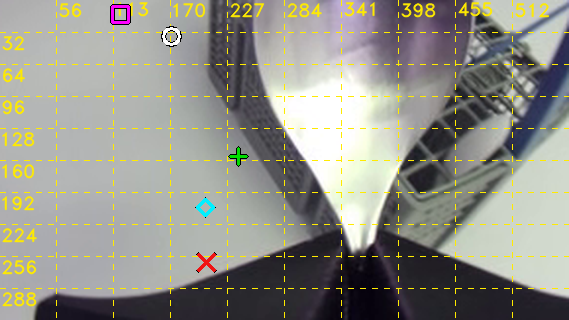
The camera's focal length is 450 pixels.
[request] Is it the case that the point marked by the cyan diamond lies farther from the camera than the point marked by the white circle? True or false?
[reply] false
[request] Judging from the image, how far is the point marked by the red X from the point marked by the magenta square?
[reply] around 259 mm
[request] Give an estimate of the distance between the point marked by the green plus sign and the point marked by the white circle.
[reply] around 144 mm
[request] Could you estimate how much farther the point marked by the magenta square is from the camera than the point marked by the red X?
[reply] around 121 mm
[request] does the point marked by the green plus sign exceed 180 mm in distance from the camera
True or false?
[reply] true
